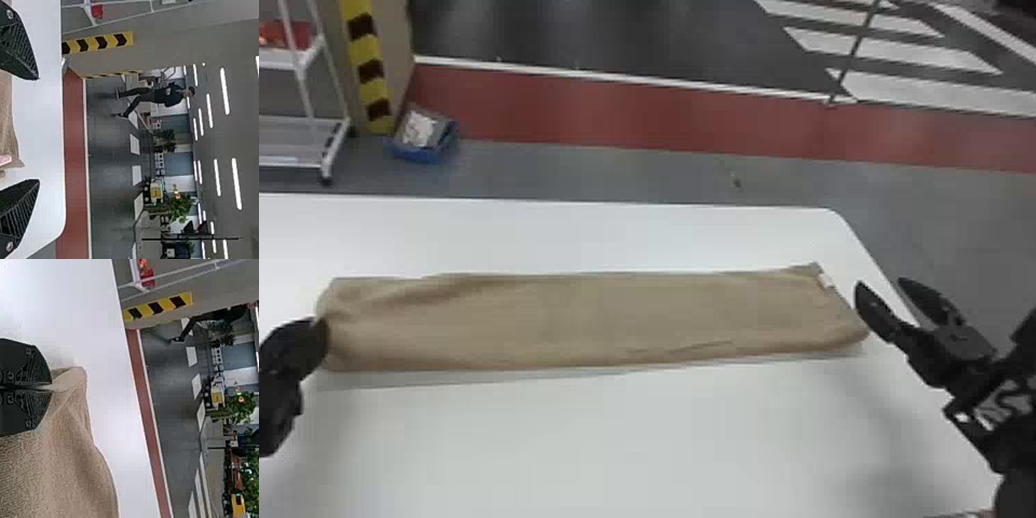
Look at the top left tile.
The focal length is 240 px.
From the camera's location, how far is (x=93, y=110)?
11.837 ft

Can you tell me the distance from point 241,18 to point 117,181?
3.63 metres

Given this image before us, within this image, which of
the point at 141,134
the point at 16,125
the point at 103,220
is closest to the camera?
the point at 16,125

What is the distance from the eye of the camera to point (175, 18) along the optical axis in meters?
2.12

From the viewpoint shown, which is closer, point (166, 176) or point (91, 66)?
point (91, 66)

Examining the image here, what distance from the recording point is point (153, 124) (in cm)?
1222.0

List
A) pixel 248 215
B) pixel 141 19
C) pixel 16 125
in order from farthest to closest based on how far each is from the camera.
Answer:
pixel 248 215 → pixel 141 19 → pixel 16 125

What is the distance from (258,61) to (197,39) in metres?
2.31

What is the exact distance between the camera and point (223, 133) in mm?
7077

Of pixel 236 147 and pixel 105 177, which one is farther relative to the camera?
pixel 236 147

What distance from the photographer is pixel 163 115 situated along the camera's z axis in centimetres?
1215.6

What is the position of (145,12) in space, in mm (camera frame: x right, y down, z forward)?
(146, -1098, 2184)

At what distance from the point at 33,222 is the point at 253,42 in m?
2.67

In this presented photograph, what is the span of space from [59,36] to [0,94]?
298 millimetres

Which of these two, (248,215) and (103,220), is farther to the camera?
(248,215)

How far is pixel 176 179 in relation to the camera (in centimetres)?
1181.0

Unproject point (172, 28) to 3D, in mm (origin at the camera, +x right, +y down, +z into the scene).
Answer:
(385, -915, 2116)

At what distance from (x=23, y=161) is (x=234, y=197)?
7020mm

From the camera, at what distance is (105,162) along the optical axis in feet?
13.17

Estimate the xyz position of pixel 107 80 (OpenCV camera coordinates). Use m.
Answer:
(-0.445, -0.984, 4.693)

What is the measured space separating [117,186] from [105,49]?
310.5cm

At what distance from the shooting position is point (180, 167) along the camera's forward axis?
11.90 metres

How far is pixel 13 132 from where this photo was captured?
1.165ft
